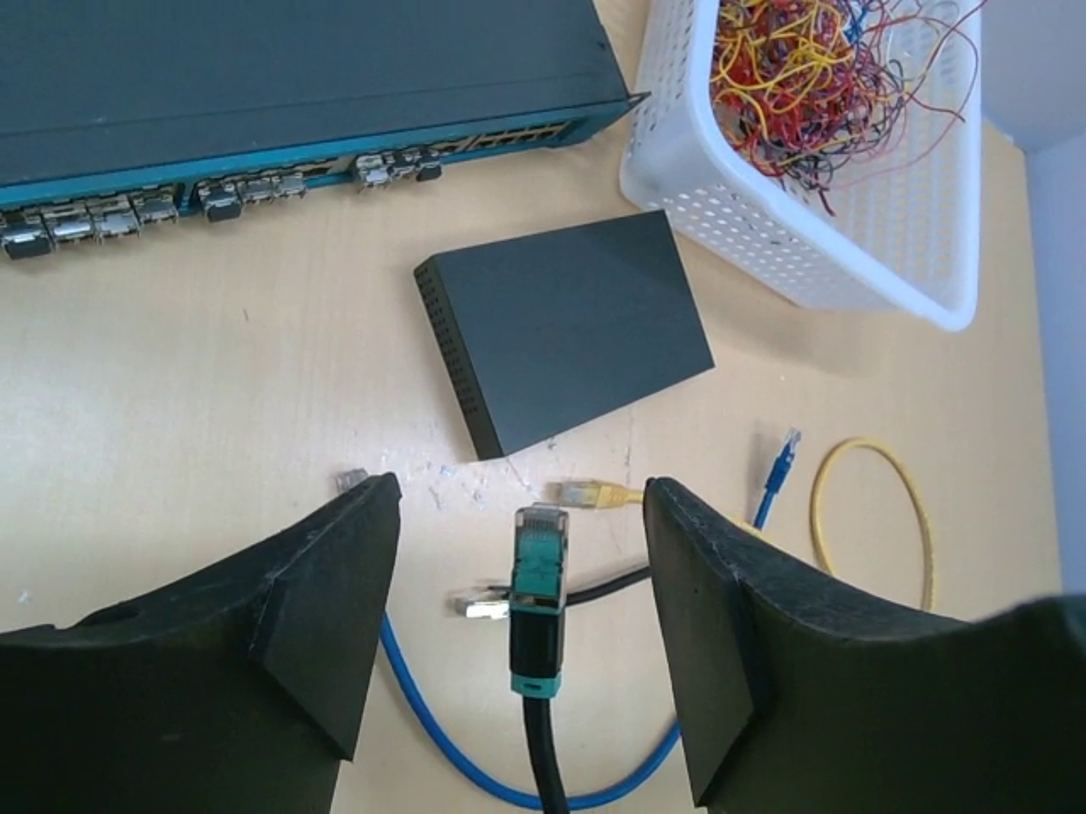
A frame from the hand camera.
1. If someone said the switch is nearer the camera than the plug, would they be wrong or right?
wrong
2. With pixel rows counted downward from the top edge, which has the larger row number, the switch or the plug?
the plug
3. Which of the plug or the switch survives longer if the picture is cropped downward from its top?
the plug
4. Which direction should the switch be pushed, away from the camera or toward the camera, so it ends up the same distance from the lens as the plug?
toward the camera
